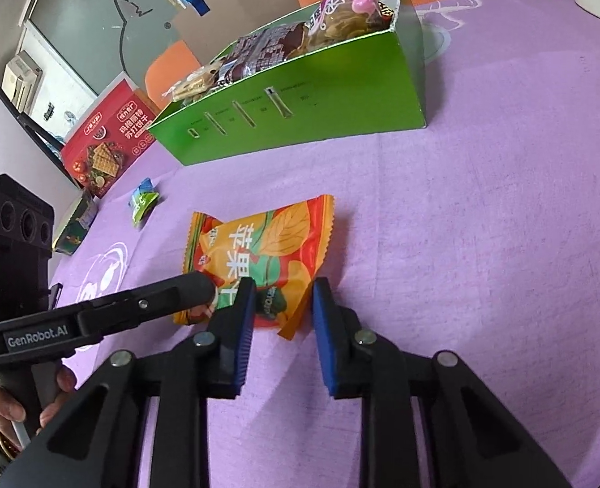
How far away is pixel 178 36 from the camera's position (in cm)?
85.6

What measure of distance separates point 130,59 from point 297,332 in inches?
58.72

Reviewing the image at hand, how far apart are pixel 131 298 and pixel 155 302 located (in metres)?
0.013

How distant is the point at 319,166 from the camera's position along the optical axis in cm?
18.1

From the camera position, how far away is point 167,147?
0.907 ft

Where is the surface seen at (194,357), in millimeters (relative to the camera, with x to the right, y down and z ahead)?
(-30, 33, 70)

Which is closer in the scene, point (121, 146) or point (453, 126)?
point (453, 126)

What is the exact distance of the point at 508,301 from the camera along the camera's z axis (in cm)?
8.5

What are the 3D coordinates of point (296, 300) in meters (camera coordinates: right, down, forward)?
(-0.001, 0.024, 0.118)

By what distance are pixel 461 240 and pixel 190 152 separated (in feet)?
0.888

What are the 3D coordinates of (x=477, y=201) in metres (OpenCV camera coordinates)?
(0.087, -0.018, 0.113)

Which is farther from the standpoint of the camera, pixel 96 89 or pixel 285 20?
pixel 96 89

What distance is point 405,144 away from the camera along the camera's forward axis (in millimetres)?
153

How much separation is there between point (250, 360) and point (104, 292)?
0.230m

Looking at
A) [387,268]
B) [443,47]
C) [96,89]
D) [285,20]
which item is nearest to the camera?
[387,268]

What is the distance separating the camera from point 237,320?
0.090 m

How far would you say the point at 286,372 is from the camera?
4.67 inches

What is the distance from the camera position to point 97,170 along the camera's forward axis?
452 millimetres

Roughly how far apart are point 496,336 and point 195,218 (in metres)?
0.175

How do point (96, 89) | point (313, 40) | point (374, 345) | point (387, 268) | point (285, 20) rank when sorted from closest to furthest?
point (374, 345) < point (387, 268) < point (313, 40) < point (285, 20) < point (96, 89)

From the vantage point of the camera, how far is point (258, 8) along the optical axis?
1.802 feet

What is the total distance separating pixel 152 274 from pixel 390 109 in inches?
8.92
